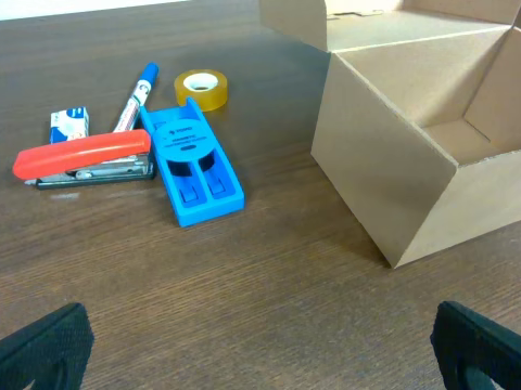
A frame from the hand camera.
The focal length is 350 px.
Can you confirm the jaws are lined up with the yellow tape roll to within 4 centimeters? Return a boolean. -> False
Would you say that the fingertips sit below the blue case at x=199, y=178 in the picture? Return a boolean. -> True
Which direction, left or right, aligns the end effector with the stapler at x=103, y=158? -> left
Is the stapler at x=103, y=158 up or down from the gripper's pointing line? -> Down
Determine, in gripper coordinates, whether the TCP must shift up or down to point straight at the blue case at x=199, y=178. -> Down
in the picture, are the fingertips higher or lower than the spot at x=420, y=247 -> Lower
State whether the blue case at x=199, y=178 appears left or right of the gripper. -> left
